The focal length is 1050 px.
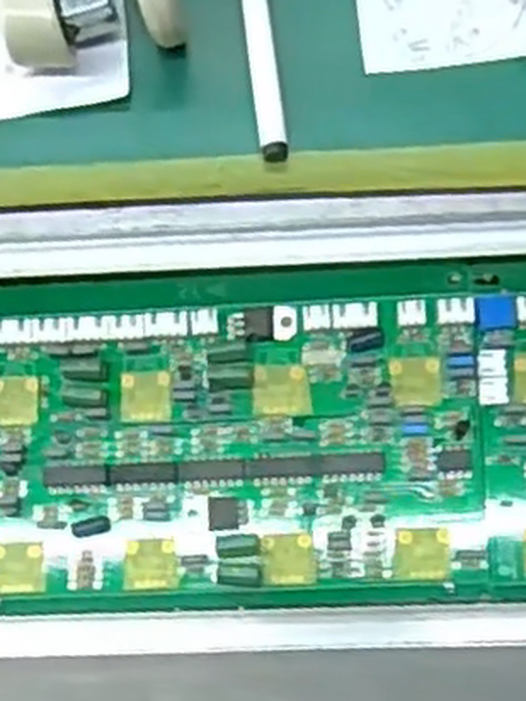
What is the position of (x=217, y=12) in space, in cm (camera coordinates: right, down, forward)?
(-1.4, -10.1, 32.4)

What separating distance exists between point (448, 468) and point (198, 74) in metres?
0.139

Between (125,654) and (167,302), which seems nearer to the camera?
(125,654)

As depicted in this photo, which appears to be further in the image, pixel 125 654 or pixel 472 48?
pixel 472 48

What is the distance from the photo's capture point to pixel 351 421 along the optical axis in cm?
30.9

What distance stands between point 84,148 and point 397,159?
92 mm

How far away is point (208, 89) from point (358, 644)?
0.168 meters

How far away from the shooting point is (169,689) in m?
0.282

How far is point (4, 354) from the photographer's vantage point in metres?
0.314

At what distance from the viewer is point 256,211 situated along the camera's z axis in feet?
1.028

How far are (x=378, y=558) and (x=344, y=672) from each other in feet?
0.112

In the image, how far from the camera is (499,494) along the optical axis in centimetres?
30.3

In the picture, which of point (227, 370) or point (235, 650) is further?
point (227, 370)

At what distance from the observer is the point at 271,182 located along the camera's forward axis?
1.018 ft

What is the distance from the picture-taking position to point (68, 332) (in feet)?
1.024

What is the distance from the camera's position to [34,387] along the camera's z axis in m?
0.314

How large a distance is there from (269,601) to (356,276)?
0.100m

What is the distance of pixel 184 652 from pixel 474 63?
192 millimetres

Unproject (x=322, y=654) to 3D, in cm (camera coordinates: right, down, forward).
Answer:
(1.7, 8.5, 28.6)

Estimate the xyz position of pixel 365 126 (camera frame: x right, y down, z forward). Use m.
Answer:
(0.030, -0.065, 0.315)

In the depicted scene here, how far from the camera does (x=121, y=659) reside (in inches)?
11.02
